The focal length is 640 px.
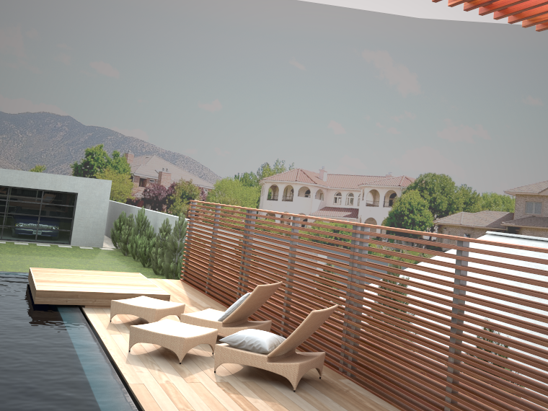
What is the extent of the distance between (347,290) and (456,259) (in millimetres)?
1963

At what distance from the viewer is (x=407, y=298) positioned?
21.6ft

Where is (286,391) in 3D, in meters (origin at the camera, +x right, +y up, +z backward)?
(0.14, -1.86, -6.70)

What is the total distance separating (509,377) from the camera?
5.12 m

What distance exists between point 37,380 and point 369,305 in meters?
3.39

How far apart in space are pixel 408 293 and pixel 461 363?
0.89m

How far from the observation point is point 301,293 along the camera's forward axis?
341 inches

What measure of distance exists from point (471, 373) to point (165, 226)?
49.1ft

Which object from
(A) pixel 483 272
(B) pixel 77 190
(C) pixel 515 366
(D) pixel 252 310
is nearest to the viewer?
(C) pixel 515 366

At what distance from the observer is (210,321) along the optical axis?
27.9 ft

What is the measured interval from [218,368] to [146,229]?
16.2 metres

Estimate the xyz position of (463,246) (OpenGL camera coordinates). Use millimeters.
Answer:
(1723, -369, -5797)

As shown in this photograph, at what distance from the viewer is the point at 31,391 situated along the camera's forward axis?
236 inches

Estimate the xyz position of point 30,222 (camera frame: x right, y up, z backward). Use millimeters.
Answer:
(-9655, -625, -26075)

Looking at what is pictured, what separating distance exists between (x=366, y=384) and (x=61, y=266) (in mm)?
14352

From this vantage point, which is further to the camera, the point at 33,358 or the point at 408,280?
the point at 33,358

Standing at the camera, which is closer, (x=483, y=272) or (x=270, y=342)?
(x=483, y=272)

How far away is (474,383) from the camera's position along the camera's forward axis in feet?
18.1

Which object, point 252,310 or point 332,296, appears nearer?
point 332,296

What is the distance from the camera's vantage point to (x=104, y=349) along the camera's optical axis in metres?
12.5

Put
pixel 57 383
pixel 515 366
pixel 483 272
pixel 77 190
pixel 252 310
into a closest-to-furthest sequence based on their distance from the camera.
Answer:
pixel 515 366 < pixel 483 272 < pixel 57 383 < pixel 252 310 < pixel 77 190

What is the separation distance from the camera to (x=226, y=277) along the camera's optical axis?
11.7 metres

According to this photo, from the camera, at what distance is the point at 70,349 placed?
7.55 metres
